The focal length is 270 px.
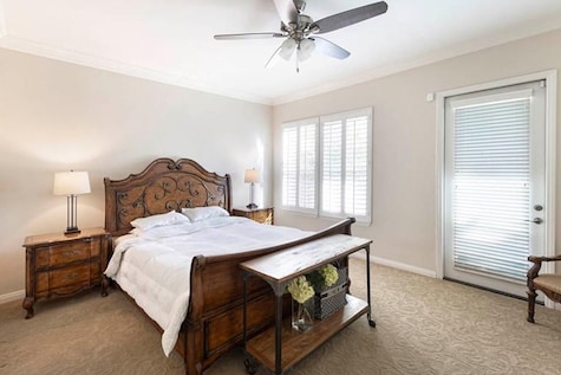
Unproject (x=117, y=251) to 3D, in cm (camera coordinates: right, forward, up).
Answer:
(-172, 293, -66)

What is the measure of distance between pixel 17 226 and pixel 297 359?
10.8ft

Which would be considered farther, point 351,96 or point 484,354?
point 351,96

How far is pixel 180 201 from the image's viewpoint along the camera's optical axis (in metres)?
4.08

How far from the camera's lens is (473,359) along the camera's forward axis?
2.08 meters

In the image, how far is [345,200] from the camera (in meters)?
4.44

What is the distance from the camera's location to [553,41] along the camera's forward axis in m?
2.64

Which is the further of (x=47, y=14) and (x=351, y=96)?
(x=351, y=96)

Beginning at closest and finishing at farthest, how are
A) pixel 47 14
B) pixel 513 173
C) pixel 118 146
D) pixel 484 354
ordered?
pixel 484 354
pixel 47 14
pixel 513 173
pixel 118 146

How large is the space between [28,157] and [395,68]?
4649 millimetres

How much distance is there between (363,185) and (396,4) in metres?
2.44

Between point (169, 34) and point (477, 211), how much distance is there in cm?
402

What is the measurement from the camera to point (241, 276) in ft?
6.55

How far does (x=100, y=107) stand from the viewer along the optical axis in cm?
349

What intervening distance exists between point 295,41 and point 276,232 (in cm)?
210

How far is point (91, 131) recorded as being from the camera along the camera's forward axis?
11.2ft

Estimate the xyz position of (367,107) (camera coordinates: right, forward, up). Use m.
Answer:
(1.33, 4.08, 1.23)

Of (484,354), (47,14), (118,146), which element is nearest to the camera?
(484,354)

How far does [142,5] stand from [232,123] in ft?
8.42

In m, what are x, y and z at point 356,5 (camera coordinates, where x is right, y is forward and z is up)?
(0.68, 2.38, 1.64)

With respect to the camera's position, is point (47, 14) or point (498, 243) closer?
point (47, 14)

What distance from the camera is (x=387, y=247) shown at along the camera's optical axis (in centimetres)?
399

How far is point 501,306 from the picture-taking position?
282 centimetres
